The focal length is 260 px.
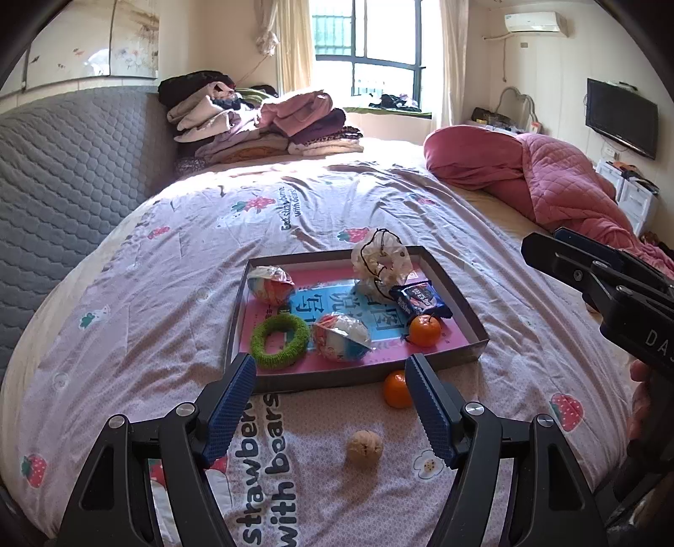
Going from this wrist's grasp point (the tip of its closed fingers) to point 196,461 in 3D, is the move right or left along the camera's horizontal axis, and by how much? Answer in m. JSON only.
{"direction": "left", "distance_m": 0.039}

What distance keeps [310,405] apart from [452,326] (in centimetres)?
20.9

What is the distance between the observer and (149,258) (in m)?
0.460

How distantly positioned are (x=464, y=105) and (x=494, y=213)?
9.011 ft

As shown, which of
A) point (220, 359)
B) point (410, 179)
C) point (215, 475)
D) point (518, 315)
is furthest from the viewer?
point (410, 179)

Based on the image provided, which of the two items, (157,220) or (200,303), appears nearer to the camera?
(200,303)

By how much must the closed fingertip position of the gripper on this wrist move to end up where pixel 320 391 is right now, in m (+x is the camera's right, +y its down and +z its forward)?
(-0.013, 0.073, 0.128)

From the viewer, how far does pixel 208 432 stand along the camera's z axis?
65 mm

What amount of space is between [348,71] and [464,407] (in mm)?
3727

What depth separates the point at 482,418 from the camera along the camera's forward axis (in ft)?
0.218

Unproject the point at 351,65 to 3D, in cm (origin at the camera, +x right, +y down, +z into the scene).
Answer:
(24.4, -288.8, 242.4)

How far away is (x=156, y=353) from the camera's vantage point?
0.941ft

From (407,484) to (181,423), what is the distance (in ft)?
0.693

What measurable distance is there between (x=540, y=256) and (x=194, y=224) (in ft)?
2.156

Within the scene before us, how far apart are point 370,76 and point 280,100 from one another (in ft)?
8.365

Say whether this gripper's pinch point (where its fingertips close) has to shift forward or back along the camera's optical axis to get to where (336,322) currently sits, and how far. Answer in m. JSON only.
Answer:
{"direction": "forward", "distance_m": 0.137}

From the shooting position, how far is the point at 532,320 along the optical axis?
32.1cm

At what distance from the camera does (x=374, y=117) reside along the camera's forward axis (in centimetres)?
240.9

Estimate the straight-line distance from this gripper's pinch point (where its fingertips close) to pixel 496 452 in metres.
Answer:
0.093

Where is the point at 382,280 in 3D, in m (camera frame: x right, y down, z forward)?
(0.072, -0.012, 0.374)

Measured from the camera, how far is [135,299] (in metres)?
0.363

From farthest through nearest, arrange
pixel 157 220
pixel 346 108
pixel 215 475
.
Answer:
pixel 346 108
pixel 157 220
pixel 215 475

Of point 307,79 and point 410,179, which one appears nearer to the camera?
point 410,179

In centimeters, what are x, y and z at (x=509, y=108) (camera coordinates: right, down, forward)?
(226.0, -231.8, 214.5)

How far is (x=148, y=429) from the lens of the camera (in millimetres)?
62

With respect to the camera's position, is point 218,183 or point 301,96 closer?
point 218,183

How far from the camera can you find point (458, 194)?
74.6 centimetres
